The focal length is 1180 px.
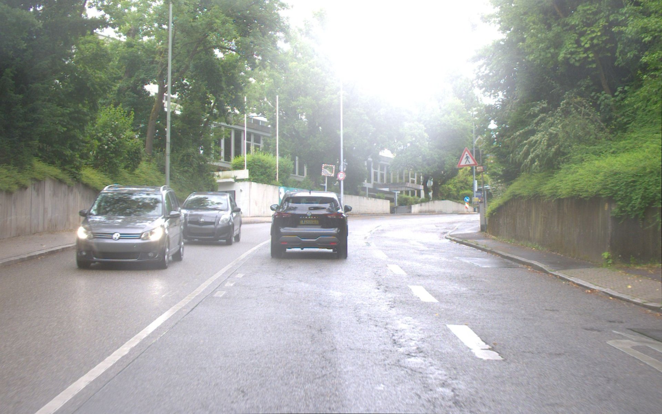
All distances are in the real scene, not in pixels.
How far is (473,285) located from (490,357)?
850cm

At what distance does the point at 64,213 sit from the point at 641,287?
22.6 m

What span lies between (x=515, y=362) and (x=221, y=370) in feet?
9.10

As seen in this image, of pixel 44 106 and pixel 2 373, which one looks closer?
pixel 2 373

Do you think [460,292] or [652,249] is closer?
[460,292]

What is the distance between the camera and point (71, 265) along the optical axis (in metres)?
22.8

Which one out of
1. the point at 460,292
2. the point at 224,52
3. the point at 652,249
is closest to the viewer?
the point at 460,292

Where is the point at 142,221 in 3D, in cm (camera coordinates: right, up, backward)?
(-367, -36, -2333)

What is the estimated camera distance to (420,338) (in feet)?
41.1

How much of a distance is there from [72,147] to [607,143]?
1908 cm

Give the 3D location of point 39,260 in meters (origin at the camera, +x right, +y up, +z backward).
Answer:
(-5.89, -1.17, -24.07)

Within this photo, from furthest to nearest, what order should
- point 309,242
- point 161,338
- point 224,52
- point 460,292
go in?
point 224,52
point 309,242
point 460,292
point 161,338

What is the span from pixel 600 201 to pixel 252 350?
16.8m

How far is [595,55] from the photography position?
104 feet

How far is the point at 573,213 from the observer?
2934cm

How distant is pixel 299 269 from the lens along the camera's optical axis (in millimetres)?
22494

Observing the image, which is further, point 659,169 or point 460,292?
point 659,169

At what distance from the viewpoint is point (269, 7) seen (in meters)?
55.7

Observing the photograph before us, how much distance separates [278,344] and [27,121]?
23.1 metres

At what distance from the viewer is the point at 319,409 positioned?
814 cm

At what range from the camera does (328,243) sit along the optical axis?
2712 centimetres

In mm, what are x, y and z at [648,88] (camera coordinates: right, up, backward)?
(8156, 2888, -30153)

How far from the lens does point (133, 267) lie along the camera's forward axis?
22.5 m
